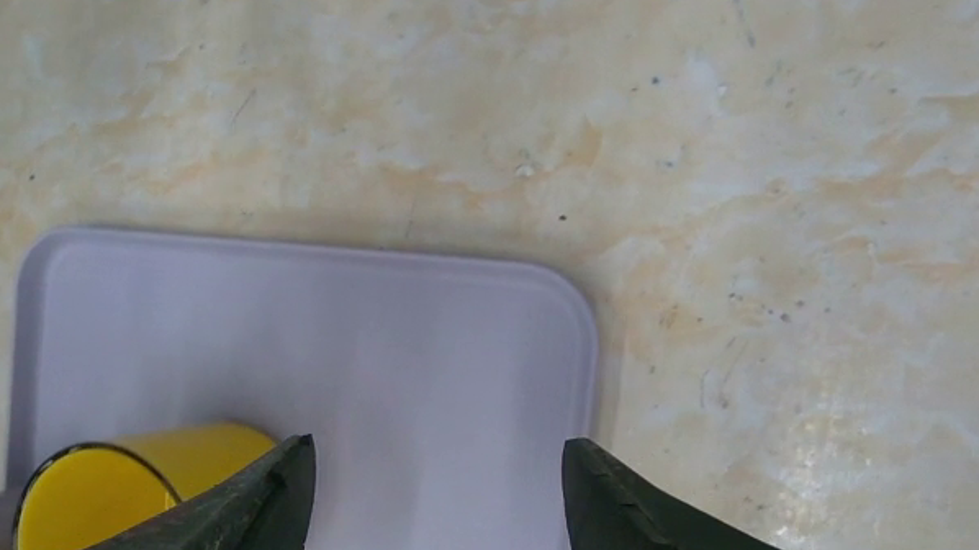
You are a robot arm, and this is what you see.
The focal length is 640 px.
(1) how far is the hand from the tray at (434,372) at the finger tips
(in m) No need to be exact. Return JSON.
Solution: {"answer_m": 0.14}
